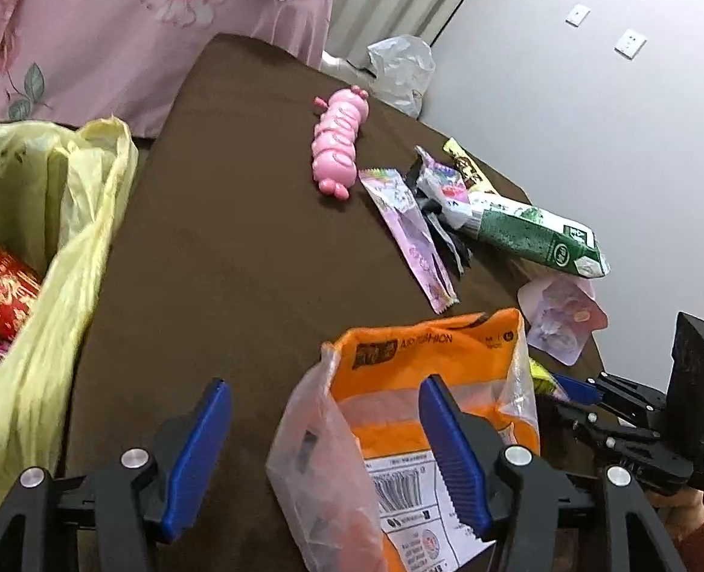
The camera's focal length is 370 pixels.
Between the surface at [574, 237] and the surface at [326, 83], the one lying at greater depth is the surface at [326, 83].
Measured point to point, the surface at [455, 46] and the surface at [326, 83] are 171.7 cm apart.
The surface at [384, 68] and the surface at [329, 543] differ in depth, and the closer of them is the surface at [329, 543].
